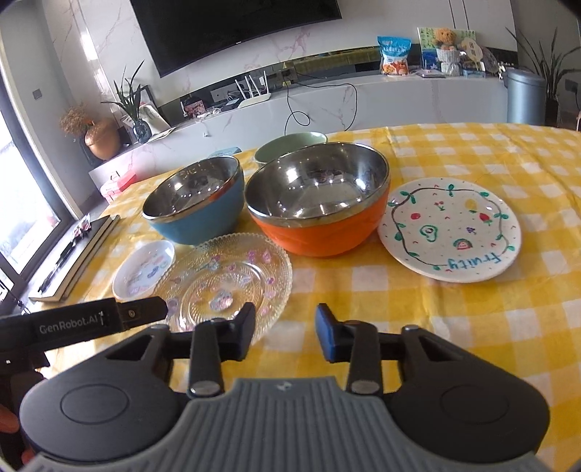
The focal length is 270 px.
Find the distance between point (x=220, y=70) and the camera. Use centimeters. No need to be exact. About 139 cm.
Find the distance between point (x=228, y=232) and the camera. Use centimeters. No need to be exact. About 30 cm.
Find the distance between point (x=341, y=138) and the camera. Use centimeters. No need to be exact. About 42 cm.
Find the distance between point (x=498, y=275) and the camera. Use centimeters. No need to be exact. About 17 cm.
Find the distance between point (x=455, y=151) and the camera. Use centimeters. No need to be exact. About 31 cm.
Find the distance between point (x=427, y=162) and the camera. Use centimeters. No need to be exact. About 31 cm.
